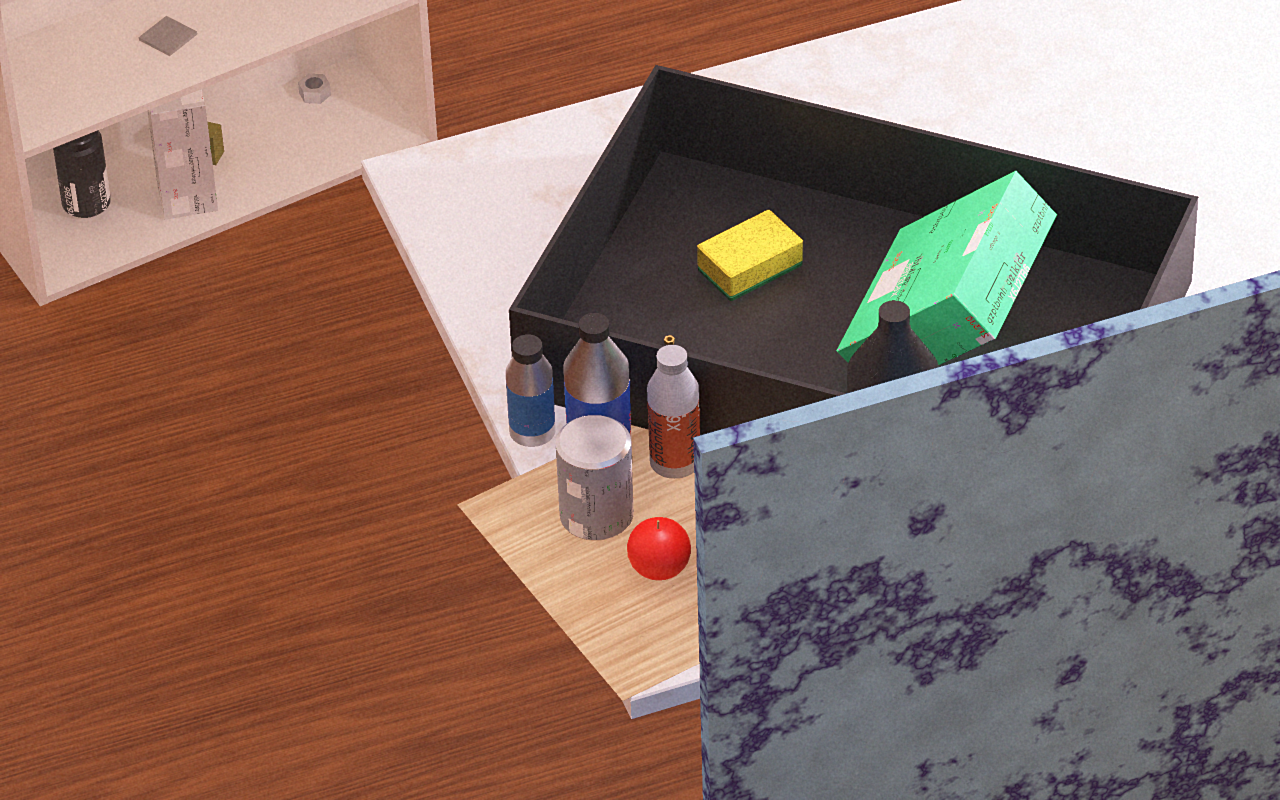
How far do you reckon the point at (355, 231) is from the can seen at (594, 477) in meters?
~1.69 m
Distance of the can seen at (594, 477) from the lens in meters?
~4.54 m
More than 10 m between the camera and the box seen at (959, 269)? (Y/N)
N
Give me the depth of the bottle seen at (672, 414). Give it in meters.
~4.60 m
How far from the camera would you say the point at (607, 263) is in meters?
~4.89 m
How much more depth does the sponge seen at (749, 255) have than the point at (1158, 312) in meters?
~0.84 m
